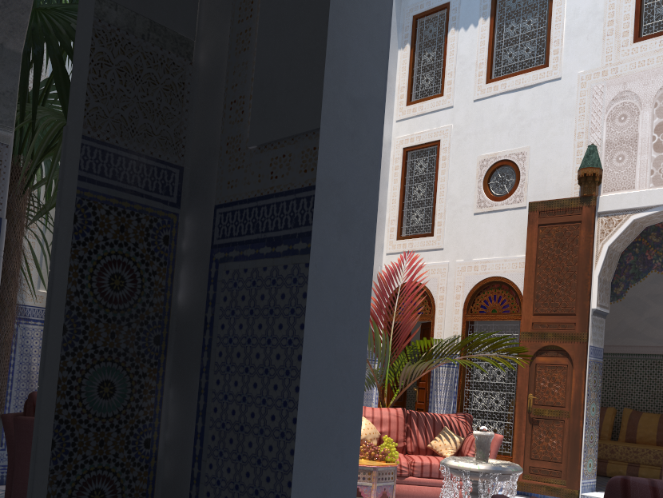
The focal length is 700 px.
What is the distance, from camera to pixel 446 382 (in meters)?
6.50

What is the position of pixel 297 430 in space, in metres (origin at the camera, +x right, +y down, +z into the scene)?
(-0.05, 0.27, 1.04)

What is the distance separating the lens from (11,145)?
8.10 feet

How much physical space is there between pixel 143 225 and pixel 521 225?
5187 mm

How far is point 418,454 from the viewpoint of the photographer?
5.35 meters

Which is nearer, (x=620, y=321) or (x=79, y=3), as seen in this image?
(x=79, y=3)

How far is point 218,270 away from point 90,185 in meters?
0.31

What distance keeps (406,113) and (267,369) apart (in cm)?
649

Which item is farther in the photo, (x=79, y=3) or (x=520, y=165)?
(x=520, y=165)

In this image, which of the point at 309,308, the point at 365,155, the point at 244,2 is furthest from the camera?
the point at 244,2

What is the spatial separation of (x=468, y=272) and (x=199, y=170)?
17.1 ft

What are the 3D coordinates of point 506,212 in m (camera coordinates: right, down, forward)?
(1.59, -0.33, 6.45)

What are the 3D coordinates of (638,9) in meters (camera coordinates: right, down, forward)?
(2.50, -1.93, 5.97)

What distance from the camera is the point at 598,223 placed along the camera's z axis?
5794mm

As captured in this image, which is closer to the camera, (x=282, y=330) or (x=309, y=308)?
(x=309, y=308)

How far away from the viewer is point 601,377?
5.75 m

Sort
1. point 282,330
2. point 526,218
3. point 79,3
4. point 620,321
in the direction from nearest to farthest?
1. point 282,330
2. point 79,3
3. point 526,218
4. point 620,321

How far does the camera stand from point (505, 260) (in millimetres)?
6335

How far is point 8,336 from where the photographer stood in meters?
3.41

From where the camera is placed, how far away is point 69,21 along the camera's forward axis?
300 centimetres

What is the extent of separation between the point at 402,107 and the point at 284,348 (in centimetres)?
656

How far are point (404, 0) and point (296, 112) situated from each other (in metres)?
6.95

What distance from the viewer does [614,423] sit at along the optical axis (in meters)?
7.57
